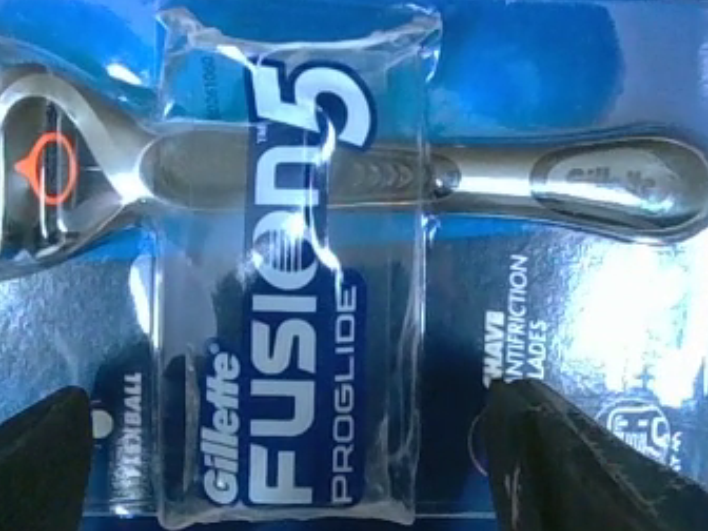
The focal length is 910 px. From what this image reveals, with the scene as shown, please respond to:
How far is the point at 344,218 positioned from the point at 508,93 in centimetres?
3.5

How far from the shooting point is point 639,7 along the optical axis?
0.152m

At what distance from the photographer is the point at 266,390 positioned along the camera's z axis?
148mm

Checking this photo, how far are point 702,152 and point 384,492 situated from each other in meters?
0.080

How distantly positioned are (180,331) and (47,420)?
31 mm

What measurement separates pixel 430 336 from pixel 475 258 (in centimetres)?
1.5

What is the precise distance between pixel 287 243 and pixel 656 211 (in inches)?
2.49

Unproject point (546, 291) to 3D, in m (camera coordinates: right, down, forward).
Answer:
(0.033, 0.004, 0.156)

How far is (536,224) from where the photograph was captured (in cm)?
15.4

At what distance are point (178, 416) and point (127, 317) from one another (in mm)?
18

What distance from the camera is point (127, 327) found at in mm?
149

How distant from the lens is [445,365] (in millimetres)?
155

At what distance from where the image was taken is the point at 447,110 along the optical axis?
0.149 metres

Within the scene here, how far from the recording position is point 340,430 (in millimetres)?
151

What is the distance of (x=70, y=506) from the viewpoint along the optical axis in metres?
0.130

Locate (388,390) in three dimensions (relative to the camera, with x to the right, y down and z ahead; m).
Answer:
(0.006, 0.021, 0.152)

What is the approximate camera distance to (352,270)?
148mm

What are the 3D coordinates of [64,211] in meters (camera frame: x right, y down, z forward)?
(-0.046, -0.009, 0.144)
